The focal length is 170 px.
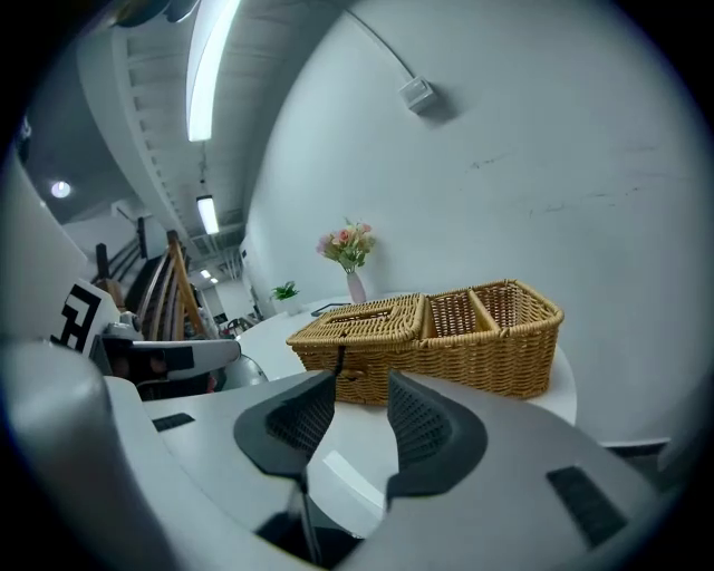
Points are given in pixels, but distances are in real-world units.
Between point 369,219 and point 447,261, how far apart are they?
0.349 metres

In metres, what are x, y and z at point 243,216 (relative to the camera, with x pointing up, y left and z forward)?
(1.426, 2.245, 2.719)

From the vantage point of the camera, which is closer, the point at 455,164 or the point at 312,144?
the point at 455,164

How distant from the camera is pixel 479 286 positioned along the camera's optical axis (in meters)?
0.216

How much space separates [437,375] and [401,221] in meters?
0.527

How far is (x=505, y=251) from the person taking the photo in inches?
13.96

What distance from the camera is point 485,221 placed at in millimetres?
368

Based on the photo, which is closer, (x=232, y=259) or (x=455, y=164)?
(x=455, y=164)

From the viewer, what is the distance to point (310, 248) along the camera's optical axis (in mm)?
1086

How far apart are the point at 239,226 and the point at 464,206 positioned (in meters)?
4.038

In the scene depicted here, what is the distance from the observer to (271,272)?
2.115 meters

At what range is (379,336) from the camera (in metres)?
0.156

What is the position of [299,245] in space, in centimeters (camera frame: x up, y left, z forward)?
(34.0, 46.0, 121.2)

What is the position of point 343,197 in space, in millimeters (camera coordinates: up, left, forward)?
(428, 80, 717)

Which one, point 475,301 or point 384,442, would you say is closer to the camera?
point 384,442

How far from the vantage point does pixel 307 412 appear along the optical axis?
0.075 meters

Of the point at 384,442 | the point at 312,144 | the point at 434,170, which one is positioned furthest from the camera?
the point at 312,144

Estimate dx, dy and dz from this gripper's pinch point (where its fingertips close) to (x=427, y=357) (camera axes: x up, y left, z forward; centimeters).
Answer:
(-0.7, -6.8, 3.4)

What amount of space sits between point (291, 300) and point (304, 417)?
2.792ft

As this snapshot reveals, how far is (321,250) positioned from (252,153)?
208.6 cm

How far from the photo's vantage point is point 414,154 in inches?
16.84

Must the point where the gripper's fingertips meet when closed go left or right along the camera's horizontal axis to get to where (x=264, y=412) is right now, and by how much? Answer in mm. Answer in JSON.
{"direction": "left", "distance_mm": 31}

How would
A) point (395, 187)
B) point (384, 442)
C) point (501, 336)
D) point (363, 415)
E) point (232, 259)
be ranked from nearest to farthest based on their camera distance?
point (501, 336)
point (384, 442)
point (363, 415)
point (395, 187)
point (232, 259)

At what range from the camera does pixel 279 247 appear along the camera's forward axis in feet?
5.150

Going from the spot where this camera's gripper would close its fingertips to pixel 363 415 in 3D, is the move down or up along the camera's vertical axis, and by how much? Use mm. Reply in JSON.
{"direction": "down", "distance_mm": 102}

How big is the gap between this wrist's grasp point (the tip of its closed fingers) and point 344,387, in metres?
0.117

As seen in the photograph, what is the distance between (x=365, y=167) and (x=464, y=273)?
0.531 m
